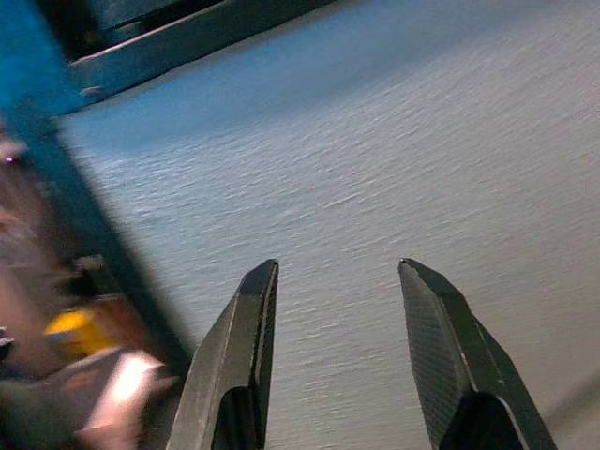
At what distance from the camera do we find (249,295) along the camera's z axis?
0.086 meters

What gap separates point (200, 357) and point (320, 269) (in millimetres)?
186

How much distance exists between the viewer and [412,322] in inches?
3.94

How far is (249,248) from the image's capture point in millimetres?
248

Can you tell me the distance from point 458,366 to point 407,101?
0.201 meters

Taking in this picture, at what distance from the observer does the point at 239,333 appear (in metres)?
0.076

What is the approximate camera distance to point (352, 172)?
0.804ft

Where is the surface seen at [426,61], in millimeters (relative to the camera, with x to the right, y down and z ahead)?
(78, -99, 235)

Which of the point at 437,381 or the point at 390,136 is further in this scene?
the point at 390,136

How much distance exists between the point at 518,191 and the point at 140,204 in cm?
25.8

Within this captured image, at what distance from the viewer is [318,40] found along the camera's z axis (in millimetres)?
223

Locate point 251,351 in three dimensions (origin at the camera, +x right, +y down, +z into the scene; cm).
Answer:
(-0.9, 2.5, 7.3)

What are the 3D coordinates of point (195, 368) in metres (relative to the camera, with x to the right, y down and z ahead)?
(-0.020, 0.028, 0.071)

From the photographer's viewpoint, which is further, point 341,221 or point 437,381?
point 341,221

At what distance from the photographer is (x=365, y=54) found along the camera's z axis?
0.754 ft

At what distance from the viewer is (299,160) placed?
0.781 feet

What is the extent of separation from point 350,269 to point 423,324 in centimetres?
17.1

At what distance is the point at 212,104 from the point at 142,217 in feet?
0.269

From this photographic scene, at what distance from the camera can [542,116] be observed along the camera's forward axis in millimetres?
258

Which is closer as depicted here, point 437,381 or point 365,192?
point 437,381

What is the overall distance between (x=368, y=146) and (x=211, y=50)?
0.110 m
